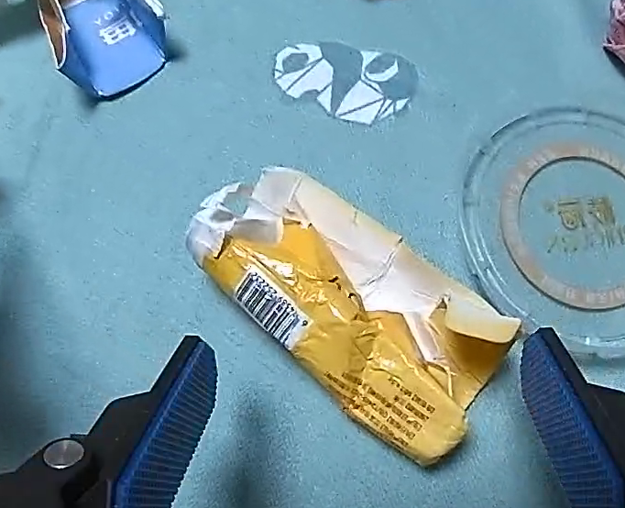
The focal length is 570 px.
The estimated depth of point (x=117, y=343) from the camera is 16 centimetres.
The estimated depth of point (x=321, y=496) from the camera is 14 centimetres.
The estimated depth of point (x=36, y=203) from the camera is 18 centimetres.
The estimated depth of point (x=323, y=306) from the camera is 14 centimetres.
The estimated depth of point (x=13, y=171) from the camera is 19 centimetres.
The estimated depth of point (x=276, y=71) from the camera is 19 centimetres.
